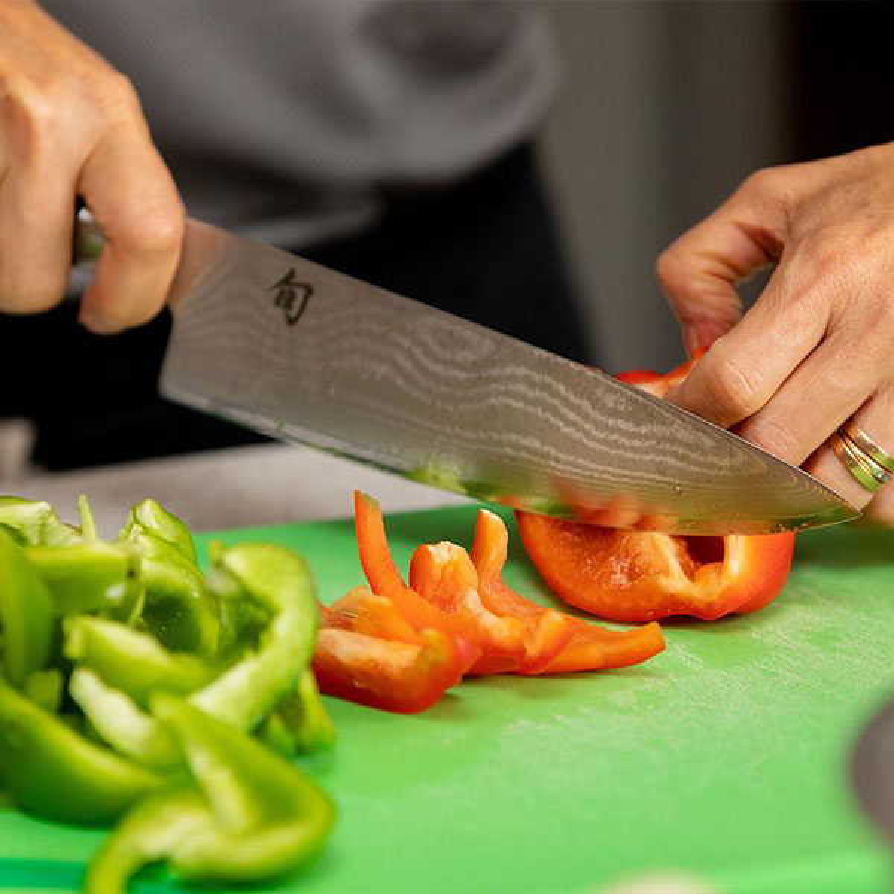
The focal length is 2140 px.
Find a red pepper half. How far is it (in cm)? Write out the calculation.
Location: (656, 558)
Opposite edges: (522, 540), (787, 575)
Span in the image = sqrt((787 - 522)**2 + (575 - 540)**2) = 267 px
True span ~ 7.5 cm
Distance from the camera = focal length * true span / span in the image = 2140 * 7.5 / 267 = 60.1 cm
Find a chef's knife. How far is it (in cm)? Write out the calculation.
Location: (452, 397)
Opposite edges: (76, 260), (851, 516)
Span in the image = sqrt((851 - 76)**2 + (516 - 260)**2) = 816 px
True span ~ 24.3 cm
Distance from the camera = focal length * true span / span in the image = 2140 * 24.3 / 816 = 63.7 cm
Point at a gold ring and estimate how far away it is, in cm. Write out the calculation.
Location: (854, 462)
Opposite edges: (832, 435), (876, 489)
Span in the image = sqrt((876 - 832)**2 + (489 - 435)**2) = 70 px
True span ~ 2.0 cm
Distance from the camera = focal length * true span / span in the image = 2140 * 2.0 / 70 = 61.1 cm
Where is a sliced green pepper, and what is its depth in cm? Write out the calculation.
Location: (221, 811)
Opposite edges: (96, 856), (319, 790)
Span in the image = sqrt((319 - 96)**2 + (856 - 790)**2) = 233 px
True span ~ 5.1 cm
Distance from the camera = focal length * true span / span in the image = 2140 * 5.1 / 233 = 46.8 cm
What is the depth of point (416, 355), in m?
0.641
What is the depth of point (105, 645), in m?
0.492
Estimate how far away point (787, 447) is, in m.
0.600
